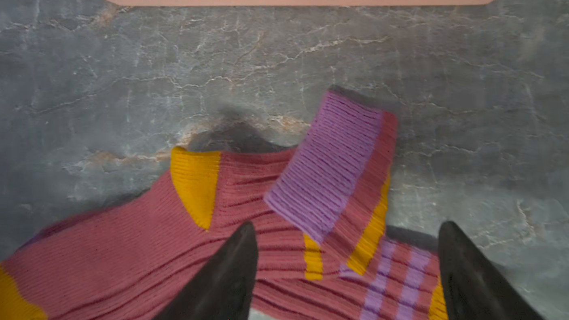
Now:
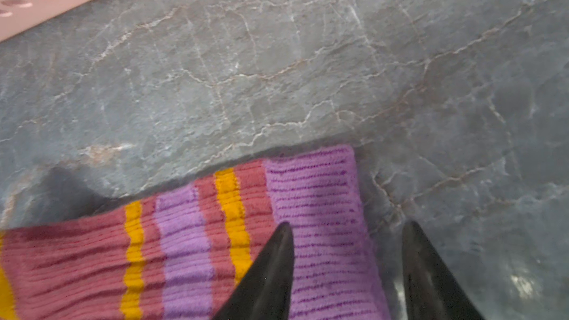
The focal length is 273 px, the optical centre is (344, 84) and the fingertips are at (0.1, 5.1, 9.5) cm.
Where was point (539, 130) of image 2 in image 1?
out of view
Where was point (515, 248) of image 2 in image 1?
out of view
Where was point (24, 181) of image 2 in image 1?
[206, 125]
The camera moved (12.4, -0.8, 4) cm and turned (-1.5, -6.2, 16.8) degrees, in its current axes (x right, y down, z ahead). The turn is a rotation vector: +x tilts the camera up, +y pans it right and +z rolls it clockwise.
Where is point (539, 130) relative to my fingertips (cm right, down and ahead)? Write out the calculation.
Same point in image 1: out of view, so can't triangulate
Depth ≈ 9.9 cm
Right of the camera = (x − centre x) × depth / focal length = (539 − 344) × 9.9 / 273 = 7.1 cm
Down from the camera = (y − centre y) × depth / focal length = (130 − 84) × 9.9 / 273 = 1.7 cm
From the fingertips = (right, down, depth) − fingertips = (7.1, 1.7, 9.9) − (0.1, 5.1, 9.5) = (7.0, -3.4, 0.4) cm
Between the fingers? no
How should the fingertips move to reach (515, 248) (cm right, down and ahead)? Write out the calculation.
Same point in image 1: out of view, so can't triangulate
Depth ≈ 9.9 cm
Right of the camera ≈ 6.2 cm
Down from the camera ≈ 5.6 cm
From the fingertips = (right, down, depth) − fingertips = (6.2, 5.6, 9.9) − (0.1, 5.1, 9.5) = (6.1, 0.5, 0.4) cm
Between the fingers? no
